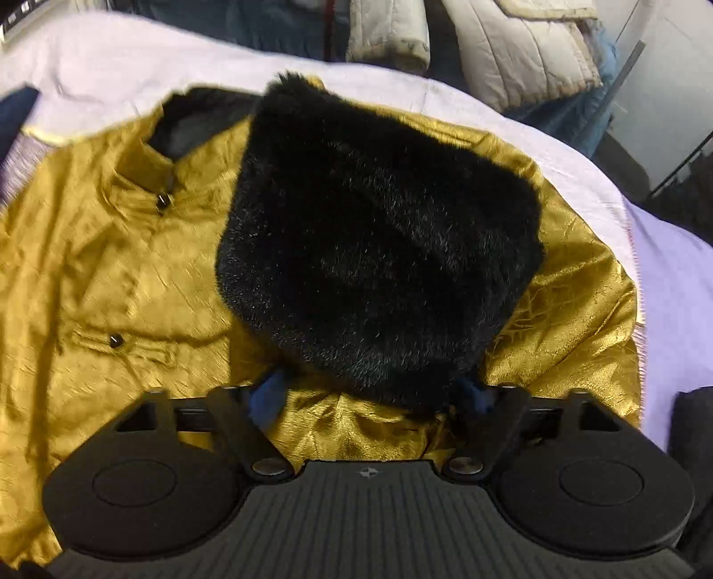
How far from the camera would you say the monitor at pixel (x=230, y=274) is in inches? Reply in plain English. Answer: This photo doesn't show any monitor.
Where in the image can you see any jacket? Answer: (x=111, y=267)
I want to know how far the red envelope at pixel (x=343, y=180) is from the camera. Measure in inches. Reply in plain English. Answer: I don't see any red envelope in this image.
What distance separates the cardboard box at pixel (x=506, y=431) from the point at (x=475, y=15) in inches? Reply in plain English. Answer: I can't spot any cardboard box.
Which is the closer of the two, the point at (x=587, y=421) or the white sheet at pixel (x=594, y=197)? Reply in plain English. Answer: That's the point at (x=587, y=421).
